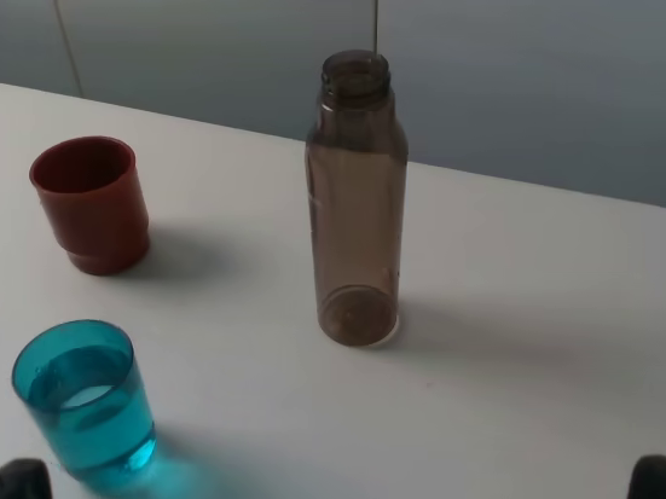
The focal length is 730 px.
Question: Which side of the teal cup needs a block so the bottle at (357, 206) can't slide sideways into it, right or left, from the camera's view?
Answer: right

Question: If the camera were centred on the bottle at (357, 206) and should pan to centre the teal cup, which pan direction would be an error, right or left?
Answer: right

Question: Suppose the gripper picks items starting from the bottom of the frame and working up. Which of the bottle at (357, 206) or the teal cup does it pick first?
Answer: the teal cup

